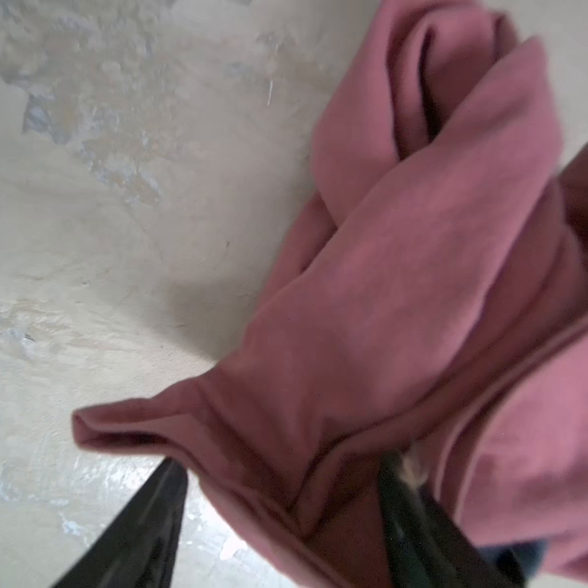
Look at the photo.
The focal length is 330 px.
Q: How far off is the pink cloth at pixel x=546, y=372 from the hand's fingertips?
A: The fingertips are 7.2 centimeters from the pink cloth.
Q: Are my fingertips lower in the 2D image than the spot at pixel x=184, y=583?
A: No.
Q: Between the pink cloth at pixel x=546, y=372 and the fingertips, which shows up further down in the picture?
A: In the picture, the fingertips appear further down.
